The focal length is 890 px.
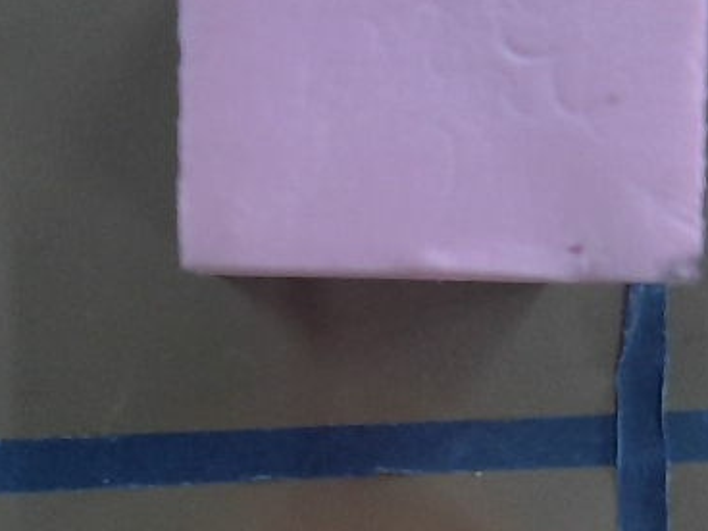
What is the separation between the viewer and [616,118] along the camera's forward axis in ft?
0.354

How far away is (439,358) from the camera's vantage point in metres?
0.165

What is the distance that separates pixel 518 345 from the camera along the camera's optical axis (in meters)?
0.166

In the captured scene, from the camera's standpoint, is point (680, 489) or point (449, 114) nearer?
point (449, 114)

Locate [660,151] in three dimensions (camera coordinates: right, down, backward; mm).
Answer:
(36, -13, -108)

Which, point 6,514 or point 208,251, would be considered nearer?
point 208,251

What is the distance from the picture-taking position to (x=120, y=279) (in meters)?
0.159

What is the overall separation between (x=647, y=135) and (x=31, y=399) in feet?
0.366

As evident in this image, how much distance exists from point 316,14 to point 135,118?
2.57 inches

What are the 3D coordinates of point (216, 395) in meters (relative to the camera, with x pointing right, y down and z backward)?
(-0.025, 0.024, -0.160)

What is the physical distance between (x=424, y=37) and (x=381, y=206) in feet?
0.066

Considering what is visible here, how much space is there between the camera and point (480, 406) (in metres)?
0.165

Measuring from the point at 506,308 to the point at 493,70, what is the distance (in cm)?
6.8

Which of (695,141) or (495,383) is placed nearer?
(695,141)

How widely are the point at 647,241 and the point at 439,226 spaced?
2.5cm

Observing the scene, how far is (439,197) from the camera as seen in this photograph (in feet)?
0.348

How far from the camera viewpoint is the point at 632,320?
168 millimetres

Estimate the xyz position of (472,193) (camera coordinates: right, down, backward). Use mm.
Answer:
(14, -8, -106)

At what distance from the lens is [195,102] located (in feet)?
0.341

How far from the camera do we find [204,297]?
16.1 cm

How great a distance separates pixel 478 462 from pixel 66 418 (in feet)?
0.248
